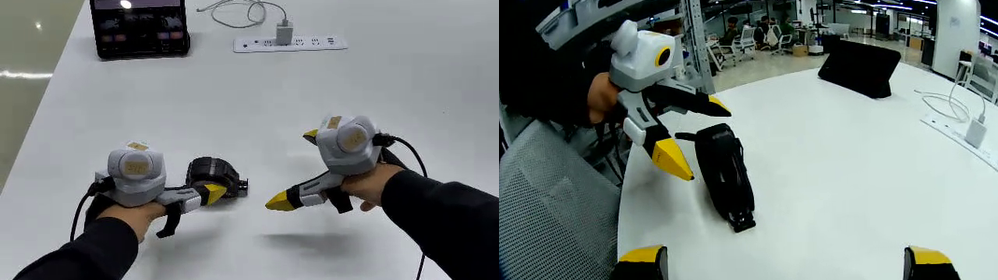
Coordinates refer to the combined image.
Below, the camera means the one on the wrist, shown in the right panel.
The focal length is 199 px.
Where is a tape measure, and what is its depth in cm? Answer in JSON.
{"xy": [723, 173], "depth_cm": 18.1}
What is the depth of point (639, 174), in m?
0.29
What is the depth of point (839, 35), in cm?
453.1
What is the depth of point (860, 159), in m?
0.26
